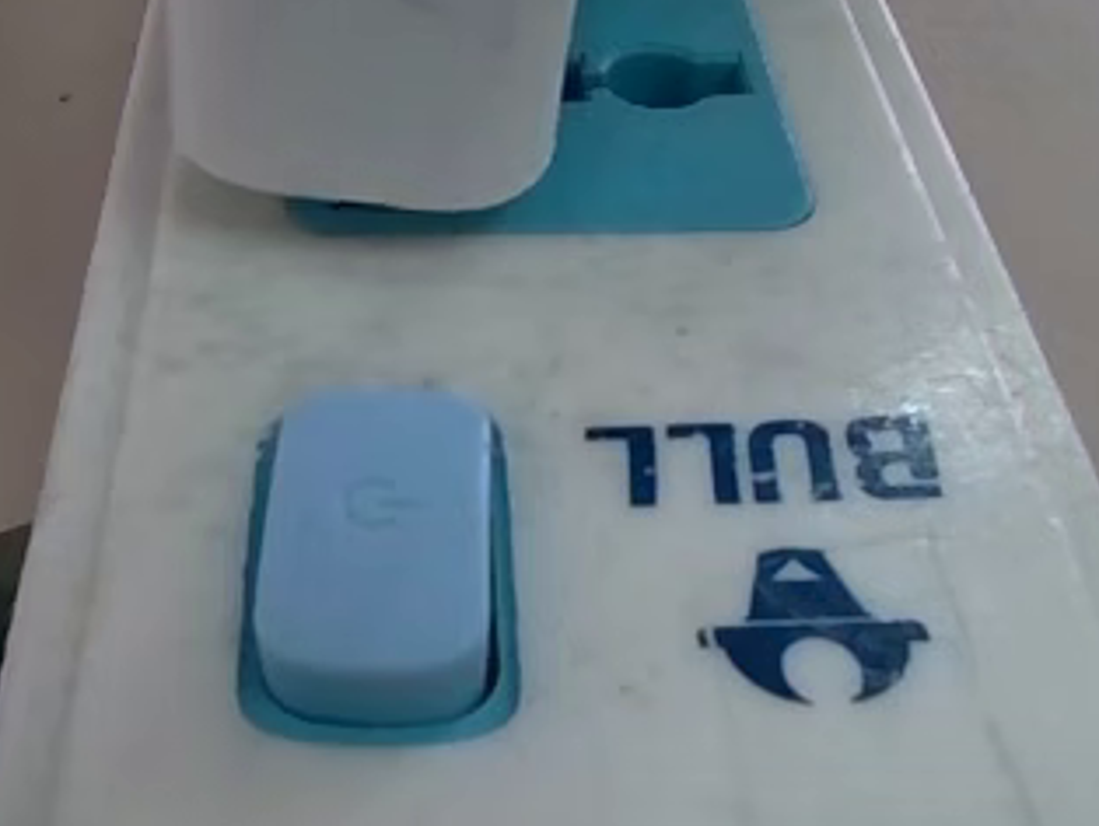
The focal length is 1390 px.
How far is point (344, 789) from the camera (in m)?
0.064
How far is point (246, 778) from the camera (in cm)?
6.5
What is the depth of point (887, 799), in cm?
6.3
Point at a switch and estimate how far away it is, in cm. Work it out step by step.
Pixel: (376, 593)
Edge pixels: (257, 558), (491, 558)
Size in pixels = 491 - 257 = 234 px
Physical size ≈ 1.1 cm
Depth = focal length * physical size / size in pixels = 1390 * 1.1 / 234 = 6.5 cm
